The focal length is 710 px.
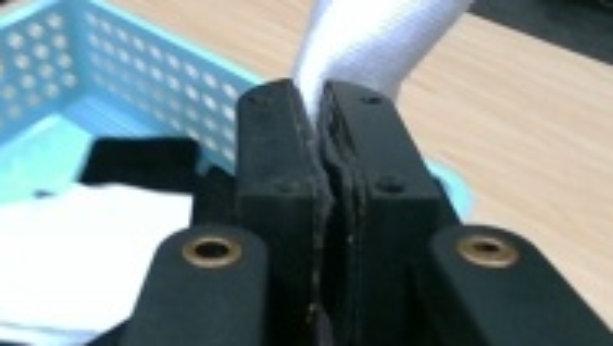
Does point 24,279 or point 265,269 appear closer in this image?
point 265,269

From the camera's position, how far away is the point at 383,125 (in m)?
0.09

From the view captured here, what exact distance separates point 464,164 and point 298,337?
1.301 feet

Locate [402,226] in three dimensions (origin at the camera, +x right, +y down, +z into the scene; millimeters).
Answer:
(10, 6, 78)

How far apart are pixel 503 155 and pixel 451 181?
0.509 feet

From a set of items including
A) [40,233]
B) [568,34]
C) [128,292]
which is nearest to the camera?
[128,292]

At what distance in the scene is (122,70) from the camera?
45.2cm

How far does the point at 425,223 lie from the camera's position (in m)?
0.08

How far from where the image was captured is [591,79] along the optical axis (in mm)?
538

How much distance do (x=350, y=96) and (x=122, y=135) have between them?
0.38 metres

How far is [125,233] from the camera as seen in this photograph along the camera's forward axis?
356mm

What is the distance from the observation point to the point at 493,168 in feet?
1.53

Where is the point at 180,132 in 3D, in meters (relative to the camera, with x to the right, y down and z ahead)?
(-0.080, -0.026, 0.446)

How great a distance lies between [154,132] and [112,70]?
5.0cm

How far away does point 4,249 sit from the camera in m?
0.36

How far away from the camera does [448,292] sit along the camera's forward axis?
6.8cm

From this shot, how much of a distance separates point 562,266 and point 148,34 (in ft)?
0.89

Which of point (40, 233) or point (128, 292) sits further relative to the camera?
point (40, 233)

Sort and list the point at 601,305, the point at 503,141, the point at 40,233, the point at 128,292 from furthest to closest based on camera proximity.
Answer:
the point at 503,141 → the point at 601,305 → the point at 40,233 → the point at 128,292

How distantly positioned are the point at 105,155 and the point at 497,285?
386 mm

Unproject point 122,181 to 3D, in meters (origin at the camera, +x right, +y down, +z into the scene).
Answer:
(-0.109, 0.005, 0.413)

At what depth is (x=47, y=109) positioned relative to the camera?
1.529ft
